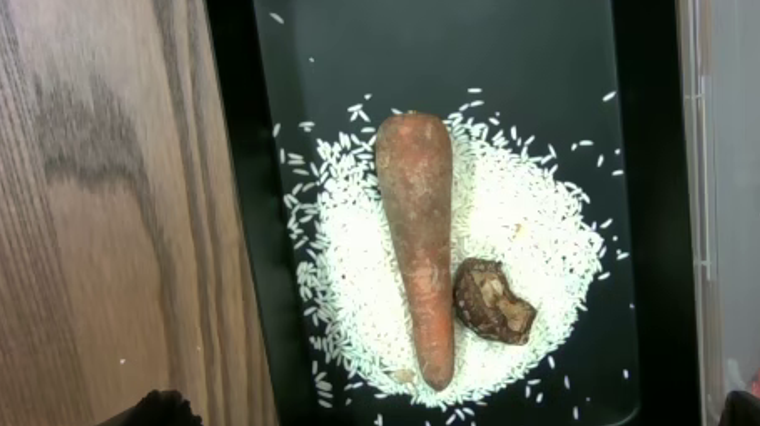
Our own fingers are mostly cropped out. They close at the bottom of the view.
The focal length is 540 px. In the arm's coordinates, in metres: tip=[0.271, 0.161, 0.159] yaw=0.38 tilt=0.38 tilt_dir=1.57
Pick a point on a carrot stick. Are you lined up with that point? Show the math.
Carrot stick: at (421, 228)
Spot straight below the gripper: (407, 272)
Offset right in the picture: about 0.005 m
Offset up in the picture: about 0.021 m
Picture right, in the arm's axes = (cos(yaw), sin(yaw)) = (cos(0.38), sin(0.38)) = (0.929, 0.371)
Picture up, in the arm's axes = (-sin(yaw), cos(yaw)) = (-0.371, 0.929)
Move = offset right * picture right + offset up * picture up = 0.005 * (0.929, 0.371) + 0.021 * (-0.371, 0.929) = (-0.003, 0.021) m
Goal = tip + move = (0.271, 0.161) + (-0.003, 0.021) = (0.268, 0.182) m
Length of the move = sqrt((-0.003)^2 + 0.021^2) = 0.021 m
Lined up (within 0.02 m)? 0.021 >= 0.02, so no
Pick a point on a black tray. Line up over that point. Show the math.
Black tray: at (241, 177)
Spot straight below the gripper: (407, 272)
Offset right in the picture: about -0.071 m
Offset up in the picture: about 0.040 m
Picture right, in the arm's axes = (cos(yaw), sin(yaw)) = (cos(0.38), sin(0.38)) = (0.929, 0.371)
Picture up, in the arm's axes = (-sin(yaw), cos(yaw)) = (-0.371, 0.929)
Move = offset right * picture right + offset up * picture up = -0.071 * (0.929, 0.371) + 0.040 * (-0.371, 0.929) = (-0.081, 0.011) m
Goal = tip + move = (0.271, 0.161) + (-0.081, 0.011) = (0.190, 0.172) m
Length of the move = sqrt((-0.081)^2 + 0.011^2) = 0.082 m
Already lined up (within 0.02 m)? 0.082 >= 0.02, so no
